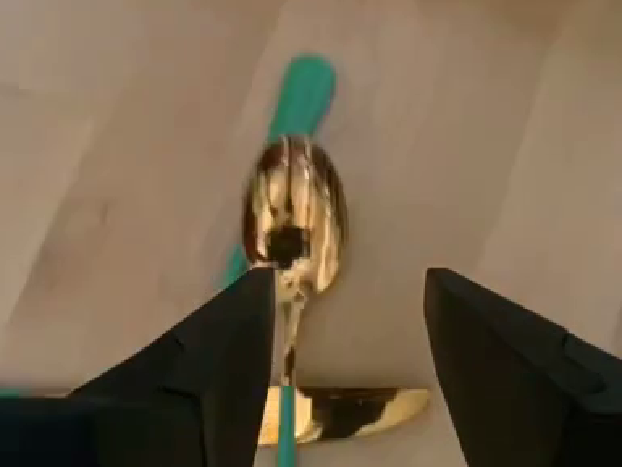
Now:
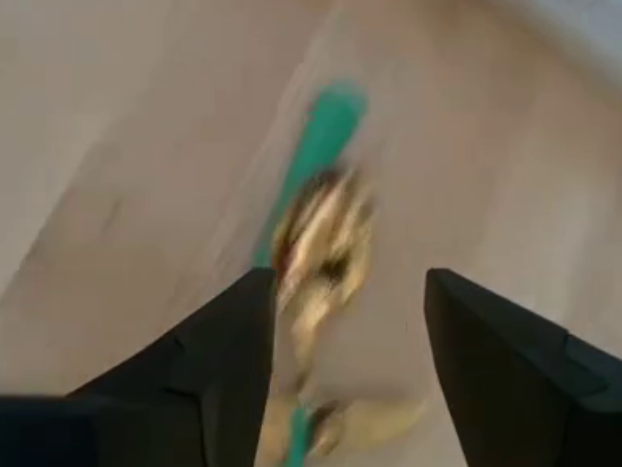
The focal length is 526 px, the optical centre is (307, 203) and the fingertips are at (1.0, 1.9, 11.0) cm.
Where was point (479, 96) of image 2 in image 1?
[485, 32]
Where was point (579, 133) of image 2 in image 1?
out of view
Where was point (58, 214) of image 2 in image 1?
[59, 222]
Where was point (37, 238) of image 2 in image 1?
[43, 245]
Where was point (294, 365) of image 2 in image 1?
[282, 350]
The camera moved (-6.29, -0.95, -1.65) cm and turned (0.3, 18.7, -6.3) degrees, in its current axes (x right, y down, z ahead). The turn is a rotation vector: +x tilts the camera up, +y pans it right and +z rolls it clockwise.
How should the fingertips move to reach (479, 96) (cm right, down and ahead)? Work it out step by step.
Match in image 1: (485, 32)
Lens distortion: small
Without the rotation = (485, 32) rotated by (-0.3, -18.7, 6.3) degrees = (323, 55)
Parallax in x = 323 - 479 = -156 px
Pixels from centre = 323 - 307 = 16 px
Depth = (focal length * move right - pixels from centre * move ahead) / parallax = (526 * (-6.29) - 16 * (-1.65)) / (-156) = (-3308.54 - (-26.4)) / (-156) = -3282.14 / (-156) = 21.0 cm
Right of the camera = (x - centre x) * depth / focal length = (479 - 307) * 21.0 / 526 = 6.9 cm
Down from the camera = (y - centre y) * depth / focal length = (96 - 203) * 21.0 / 526 = -4.3 cm
From the fingertips = (right, down, depth) - fingertips = (6.9, -4.3, 21.0) - (1.0, 1.9, 11.0) = (5.9, -6.2, 10.0) cm
Would the fingertips close on that exact spot? no
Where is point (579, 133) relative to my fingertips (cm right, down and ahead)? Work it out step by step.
Match in image 1: out of view, so can't triangulate
Depth ~ 21.7 cm
Right of the camera = (x - centre x) * depth / focal length = (579 - 307) * 21.7 / 526 = 11.2 cm
Down from the camera = (y - centre y) * depth / focal length = (133 - 203) * 21.7 / 526 = -2.9 cm
From the fingertips = (right, down, depth) - fingertips = (11.2, -2.9, 21.7) - (1.0, 1.9, 11.0) = (10.2, -4.8, 10.7) cm
Would the fingertips close on that exact spot? no
